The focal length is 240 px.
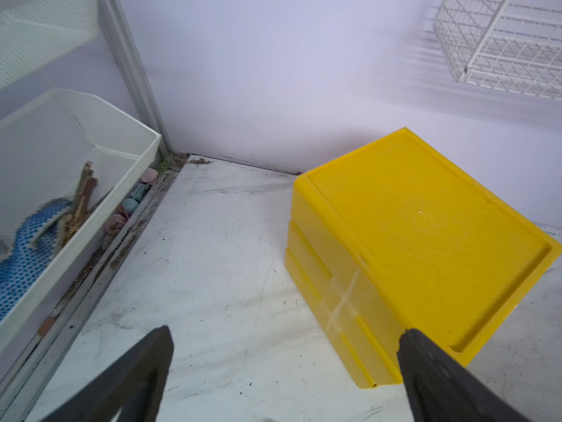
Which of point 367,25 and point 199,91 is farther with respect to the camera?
point 199,91

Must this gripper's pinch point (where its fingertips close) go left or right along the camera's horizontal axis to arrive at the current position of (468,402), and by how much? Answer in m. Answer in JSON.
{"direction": "right", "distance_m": 0.048}

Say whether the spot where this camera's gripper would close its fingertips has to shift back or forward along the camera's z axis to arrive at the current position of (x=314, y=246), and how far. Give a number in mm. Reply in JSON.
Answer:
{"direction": "forward", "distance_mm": 184}

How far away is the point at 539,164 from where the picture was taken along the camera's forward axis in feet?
1.364

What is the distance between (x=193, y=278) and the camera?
424mm

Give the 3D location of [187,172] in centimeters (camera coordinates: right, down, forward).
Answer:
(-21.9, -8.5, 56.5)

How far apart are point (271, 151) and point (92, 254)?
415 millimetres

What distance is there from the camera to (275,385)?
1.116ft

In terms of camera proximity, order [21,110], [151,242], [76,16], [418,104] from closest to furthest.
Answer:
[76,16] → [21,110] → [418,104] → [151,242]

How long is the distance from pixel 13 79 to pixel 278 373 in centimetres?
42.3

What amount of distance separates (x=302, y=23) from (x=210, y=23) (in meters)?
0.153

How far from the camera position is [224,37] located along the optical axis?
0.395m

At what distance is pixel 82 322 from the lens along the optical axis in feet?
1.293

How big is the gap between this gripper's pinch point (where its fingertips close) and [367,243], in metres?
0.147

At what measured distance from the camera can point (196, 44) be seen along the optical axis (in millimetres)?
415

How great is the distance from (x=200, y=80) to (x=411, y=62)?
37.2 centimetres

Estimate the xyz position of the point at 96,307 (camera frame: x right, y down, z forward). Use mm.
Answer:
(-297, 145, 393)

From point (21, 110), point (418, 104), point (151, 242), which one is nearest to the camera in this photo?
point (21, 110)

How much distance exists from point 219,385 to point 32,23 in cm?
42.3

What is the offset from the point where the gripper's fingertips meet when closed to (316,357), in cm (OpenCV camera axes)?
(5.2, 15.9, 26.6)

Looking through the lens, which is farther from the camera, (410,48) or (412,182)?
(410,48)

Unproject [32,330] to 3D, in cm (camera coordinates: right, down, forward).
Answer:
(-40.3, 18.0, 39.9)

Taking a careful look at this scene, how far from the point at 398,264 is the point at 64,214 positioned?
1.258 ft

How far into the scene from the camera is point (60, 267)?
0.842 feet

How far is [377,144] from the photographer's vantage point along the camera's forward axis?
0.969 ft

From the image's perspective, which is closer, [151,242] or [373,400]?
[373,400]

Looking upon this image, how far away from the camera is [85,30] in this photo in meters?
0.248
